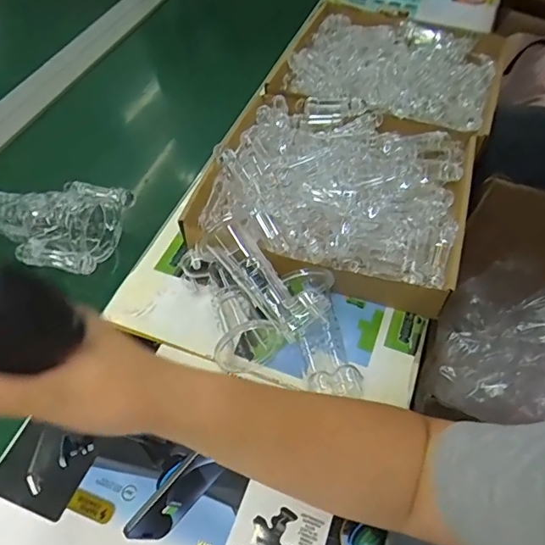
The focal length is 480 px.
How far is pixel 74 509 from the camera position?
412 millimetres

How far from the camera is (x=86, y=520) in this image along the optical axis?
40.6 cm

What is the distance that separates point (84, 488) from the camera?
1.388 feet

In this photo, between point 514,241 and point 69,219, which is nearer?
point 69,219

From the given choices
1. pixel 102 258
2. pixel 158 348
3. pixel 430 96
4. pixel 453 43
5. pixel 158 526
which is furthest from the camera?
pixel 453 43

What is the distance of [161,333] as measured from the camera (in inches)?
20.34

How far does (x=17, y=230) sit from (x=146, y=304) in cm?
18.5

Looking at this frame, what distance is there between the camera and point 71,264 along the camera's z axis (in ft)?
1.771

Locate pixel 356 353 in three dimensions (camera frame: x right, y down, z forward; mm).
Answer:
(86, 83, 496)

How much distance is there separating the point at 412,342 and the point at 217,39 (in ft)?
3.348

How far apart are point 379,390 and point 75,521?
11.82 inches

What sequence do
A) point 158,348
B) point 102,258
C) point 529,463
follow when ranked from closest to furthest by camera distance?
1. point 529,463
2. point 158,348
3. point 102,258

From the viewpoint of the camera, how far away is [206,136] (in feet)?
4.336

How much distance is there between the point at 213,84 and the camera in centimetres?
124.3

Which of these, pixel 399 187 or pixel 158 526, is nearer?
pixel 158 526

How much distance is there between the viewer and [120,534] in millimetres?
401

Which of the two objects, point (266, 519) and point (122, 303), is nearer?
point (266, 519)

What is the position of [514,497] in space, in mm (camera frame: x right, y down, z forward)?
(140, 130, 278)

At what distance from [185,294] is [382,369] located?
0.231m

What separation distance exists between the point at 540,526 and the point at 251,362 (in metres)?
0.285

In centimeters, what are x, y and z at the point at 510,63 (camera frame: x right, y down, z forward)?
(56.1, -49.3, 114.2)

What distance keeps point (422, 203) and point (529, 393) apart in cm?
28.7

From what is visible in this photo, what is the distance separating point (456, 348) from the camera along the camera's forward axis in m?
0.666
